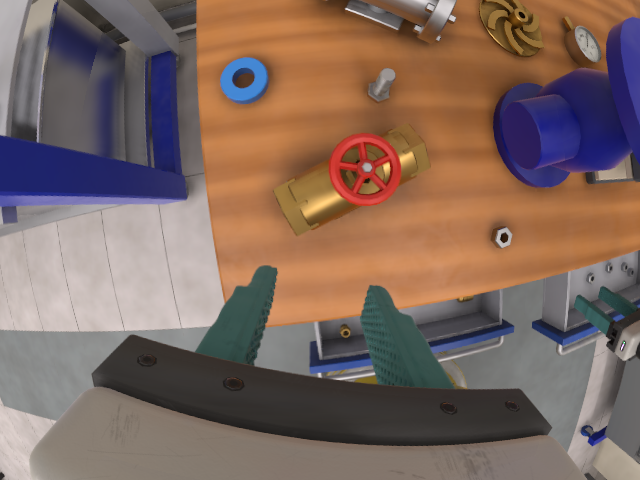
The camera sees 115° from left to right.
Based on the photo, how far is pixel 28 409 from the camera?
1.240 meters

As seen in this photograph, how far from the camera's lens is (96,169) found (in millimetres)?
526

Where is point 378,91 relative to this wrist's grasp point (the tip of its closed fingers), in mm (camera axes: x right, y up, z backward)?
(62, 190, -127)

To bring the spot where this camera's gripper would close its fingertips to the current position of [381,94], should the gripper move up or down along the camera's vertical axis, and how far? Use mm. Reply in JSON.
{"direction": "up", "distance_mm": 190}

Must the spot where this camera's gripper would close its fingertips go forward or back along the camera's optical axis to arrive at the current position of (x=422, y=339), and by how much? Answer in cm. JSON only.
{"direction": "back", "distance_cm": 6.1}

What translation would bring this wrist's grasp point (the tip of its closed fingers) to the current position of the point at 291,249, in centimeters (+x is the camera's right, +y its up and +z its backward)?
(-3.1, 2.2, -16.5)

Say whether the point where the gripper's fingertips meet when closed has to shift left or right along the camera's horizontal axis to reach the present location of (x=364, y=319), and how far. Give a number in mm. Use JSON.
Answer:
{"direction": "right", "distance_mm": 25}

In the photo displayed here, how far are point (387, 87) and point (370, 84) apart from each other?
1.26 inches

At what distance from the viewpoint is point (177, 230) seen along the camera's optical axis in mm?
1155

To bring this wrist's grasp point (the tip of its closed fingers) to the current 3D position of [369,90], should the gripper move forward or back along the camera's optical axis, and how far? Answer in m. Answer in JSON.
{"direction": "forward", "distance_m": 0.139}

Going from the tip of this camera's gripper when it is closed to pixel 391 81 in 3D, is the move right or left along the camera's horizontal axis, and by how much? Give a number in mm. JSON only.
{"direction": "right", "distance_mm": 70}

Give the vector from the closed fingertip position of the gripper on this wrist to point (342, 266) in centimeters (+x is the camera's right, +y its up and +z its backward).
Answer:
(2.5, 0.3, -16.8)

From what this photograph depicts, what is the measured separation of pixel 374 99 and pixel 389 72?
0.050m

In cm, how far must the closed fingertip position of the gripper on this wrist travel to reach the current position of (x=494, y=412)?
12.8

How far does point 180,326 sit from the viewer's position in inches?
47.01

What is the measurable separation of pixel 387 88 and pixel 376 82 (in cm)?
1.3

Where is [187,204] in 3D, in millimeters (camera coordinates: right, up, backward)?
(-509, 136, -1146)

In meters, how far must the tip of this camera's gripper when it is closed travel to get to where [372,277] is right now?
0.180

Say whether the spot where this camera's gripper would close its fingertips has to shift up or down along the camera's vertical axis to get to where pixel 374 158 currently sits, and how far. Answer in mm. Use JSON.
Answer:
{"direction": "up", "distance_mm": 104}

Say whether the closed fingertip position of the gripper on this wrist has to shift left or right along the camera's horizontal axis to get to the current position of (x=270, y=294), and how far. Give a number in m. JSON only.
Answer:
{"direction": "left", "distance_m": 0.025}
